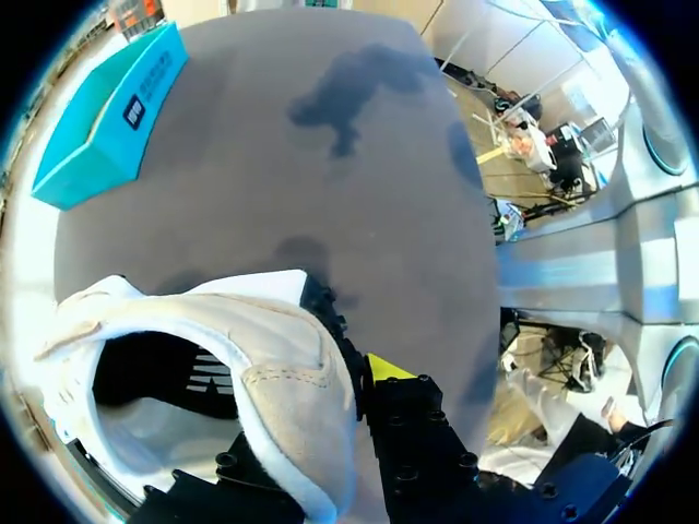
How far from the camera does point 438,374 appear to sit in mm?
327

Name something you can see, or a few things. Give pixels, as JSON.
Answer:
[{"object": "shoe", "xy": [218, 360]}]

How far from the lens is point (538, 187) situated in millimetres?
1539

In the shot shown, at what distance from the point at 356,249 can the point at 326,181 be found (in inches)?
4.24

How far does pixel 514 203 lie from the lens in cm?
91.2

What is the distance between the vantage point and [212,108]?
286mm

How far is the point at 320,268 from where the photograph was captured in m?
0.305

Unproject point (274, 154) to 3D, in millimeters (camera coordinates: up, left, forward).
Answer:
(169, 109, 303)

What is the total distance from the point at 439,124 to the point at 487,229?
0.748 ft

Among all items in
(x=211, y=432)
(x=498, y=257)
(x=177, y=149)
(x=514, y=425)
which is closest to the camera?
(x=211, y=432)

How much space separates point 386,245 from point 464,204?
0.177 meters

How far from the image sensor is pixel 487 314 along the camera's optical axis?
13.99 inches

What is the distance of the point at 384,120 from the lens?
0.346 meters

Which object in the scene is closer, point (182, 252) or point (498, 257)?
point (182, 252)

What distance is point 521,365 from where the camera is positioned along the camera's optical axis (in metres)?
1.290

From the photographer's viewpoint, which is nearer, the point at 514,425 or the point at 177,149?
the point at 177,149

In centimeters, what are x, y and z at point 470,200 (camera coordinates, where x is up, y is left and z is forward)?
(12.2, -22.3, 36.6)

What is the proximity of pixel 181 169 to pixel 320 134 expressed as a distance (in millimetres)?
231
